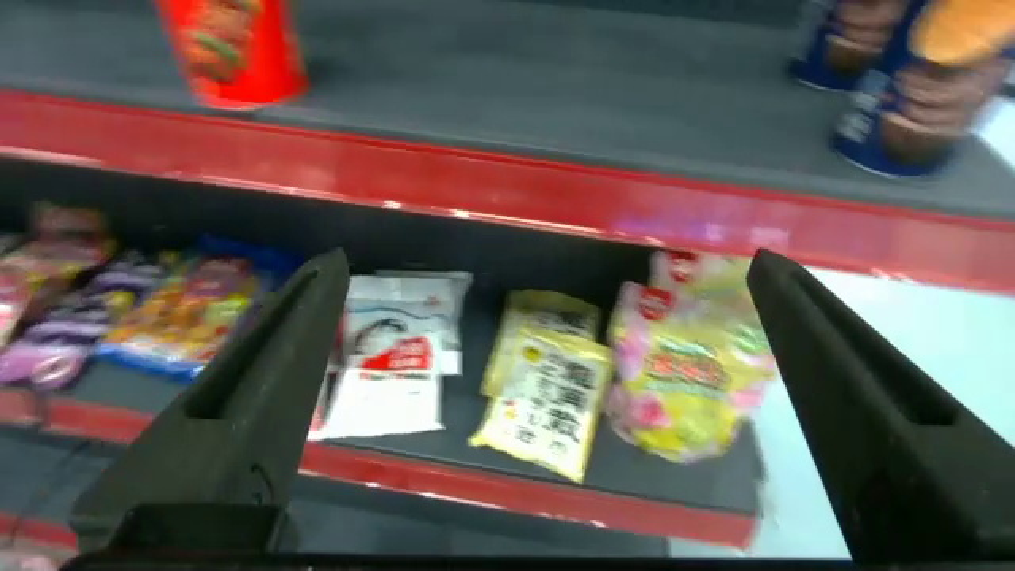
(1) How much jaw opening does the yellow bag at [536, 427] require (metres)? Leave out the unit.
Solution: 0.12
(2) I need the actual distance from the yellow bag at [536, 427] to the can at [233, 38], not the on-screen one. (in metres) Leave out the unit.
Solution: 0.49
